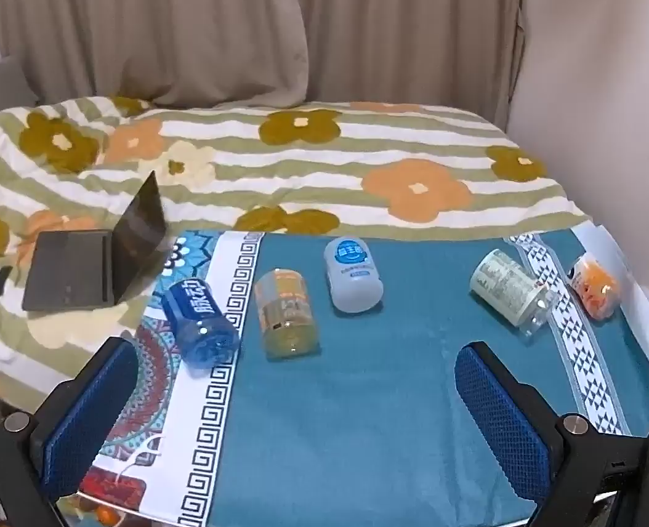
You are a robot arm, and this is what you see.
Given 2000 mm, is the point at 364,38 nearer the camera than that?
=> yes
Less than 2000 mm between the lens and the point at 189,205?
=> yes
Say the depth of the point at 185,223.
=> 859 mm.
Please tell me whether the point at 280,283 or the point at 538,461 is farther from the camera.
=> The more distant is the point at 280,283.
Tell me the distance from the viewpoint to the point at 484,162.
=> Approximately 1077 mm.
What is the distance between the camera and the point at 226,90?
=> The depth is 1365 mm.
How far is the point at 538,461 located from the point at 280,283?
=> Close to 352 mm.
